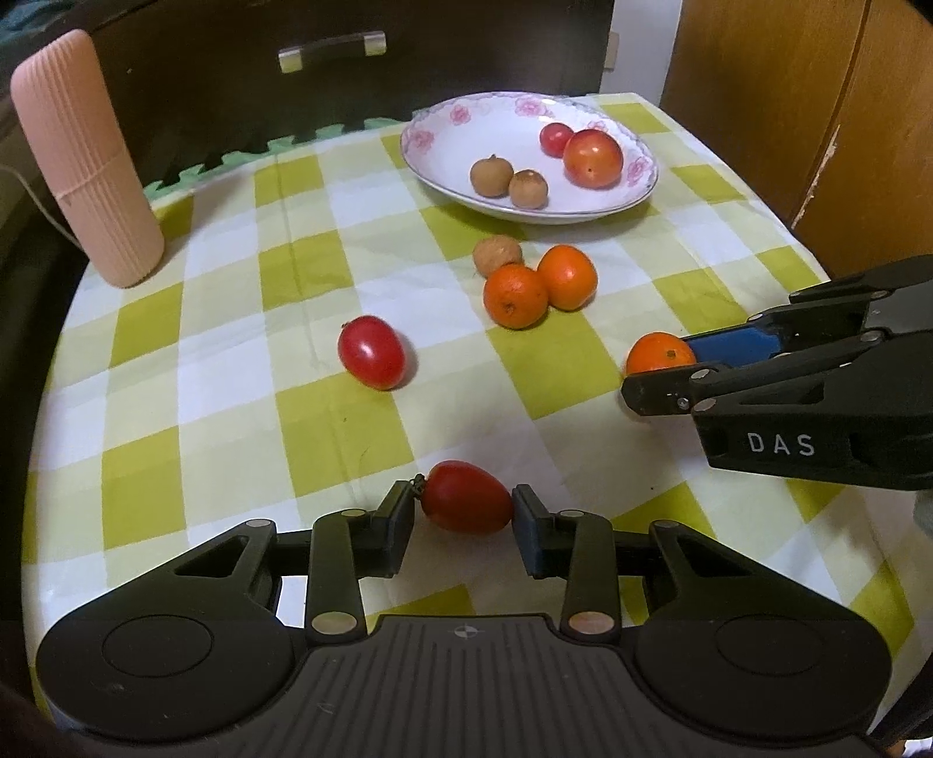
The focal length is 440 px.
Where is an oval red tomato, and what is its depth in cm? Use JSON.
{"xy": [466, 496], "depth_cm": 14.3}
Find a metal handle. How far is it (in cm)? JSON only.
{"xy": [332, 51], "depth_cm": 26.8}
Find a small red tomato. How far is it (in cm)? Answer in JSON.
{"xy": [554, 139], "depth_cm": 29.1}
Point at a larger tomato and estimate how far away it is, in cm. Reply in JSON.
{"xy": [592, 158], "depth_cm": 25.9}
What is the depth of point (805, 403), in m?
0.086
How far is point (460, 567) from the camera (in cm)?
16.5
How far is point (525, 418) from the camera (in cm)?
20.3
